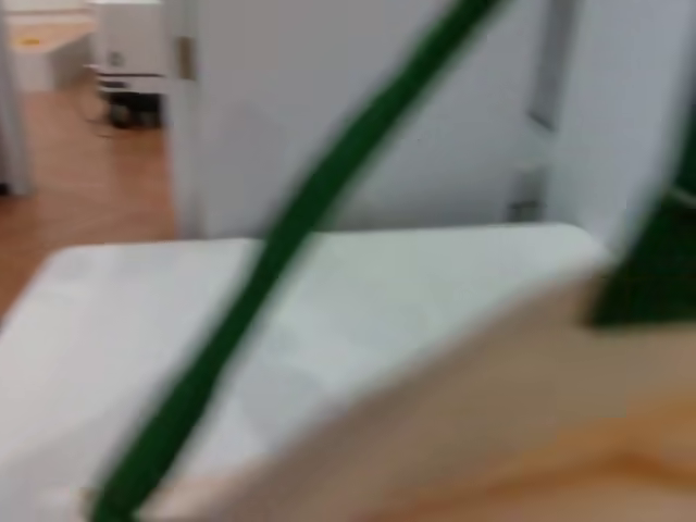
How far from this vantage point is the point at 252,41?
797 millimetres

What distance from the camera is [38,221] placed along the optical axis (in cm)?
258.5

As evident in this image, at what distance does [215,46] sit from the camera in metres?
0.79

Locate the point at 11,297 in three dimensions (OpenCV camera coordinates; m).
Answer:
(-1.066, 0.108, 2.063)

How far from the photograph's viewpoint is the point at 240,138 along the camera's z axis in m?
0.85

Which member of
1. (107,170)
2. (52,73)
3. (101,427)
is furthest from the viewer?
(52,73)

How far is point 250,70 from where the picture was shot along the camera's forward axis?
2.661ft

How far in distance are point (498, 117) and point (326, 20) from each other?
0.868 feet

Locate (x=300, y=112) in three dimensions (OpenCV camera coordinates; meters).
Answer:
(-0.070, -0.191, 0.840)

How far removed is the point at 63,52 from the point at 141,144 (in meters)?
1.13

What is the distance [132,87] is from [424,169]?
3186 mm

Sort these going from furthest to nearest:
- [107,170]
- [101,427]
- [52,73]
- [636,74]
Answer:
[52,73] > [107,170] > [636,74] > [101,427]

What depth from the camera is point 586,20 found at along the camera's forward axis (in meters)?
0.83

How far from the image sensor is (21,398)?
561 millimetres

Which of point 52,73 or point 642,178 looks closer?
point 642,178

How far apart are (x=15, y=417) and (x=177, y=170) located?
1.335 ft

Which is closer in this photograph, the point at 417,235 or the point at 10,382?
the point at 10,382

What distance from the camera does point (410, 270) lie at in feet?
2.53

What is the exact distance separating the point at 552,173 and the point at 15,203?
2.48 metres

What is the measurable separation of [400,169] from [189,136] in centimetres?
28.1

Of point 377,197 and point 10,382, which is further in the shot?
point 377,197

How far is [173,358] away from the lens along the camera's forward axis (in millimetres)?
613

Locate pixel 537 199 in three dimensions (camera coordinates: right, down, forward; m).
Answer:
(0.263, -0.091, 0.953)
